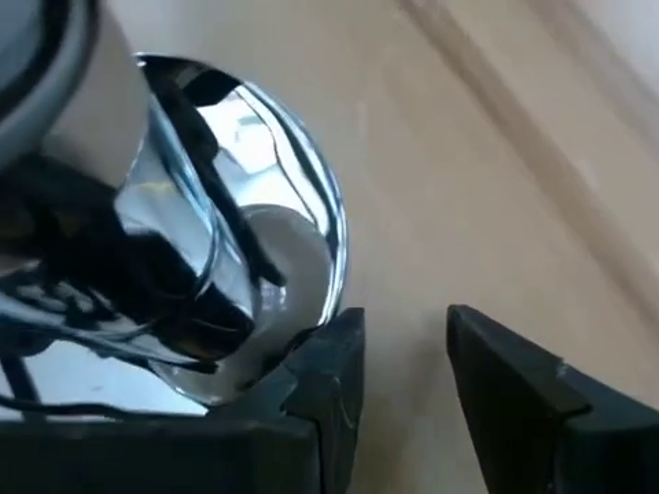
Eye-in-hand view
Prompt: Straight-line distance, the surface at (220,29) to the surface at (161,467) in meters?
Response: 0.118 metres.

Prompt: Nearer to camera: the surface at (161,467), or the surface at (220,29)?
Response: The surface at (161,467).

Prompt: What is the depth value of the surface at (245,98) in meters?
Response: 0.118 metres.

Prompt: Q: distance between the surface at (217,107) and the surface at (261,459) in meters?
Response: 0.099 metres.

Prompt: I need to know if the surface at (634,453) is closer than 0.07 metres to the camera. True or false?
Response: True.

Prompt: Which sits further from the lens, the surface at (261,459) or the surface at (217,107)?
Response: The surface at (217,107).

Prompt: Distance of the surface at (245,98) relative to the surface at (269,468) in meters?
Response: 0.101 metres.

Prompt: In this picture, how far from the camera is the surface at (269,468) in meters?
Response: 0.036 metres.

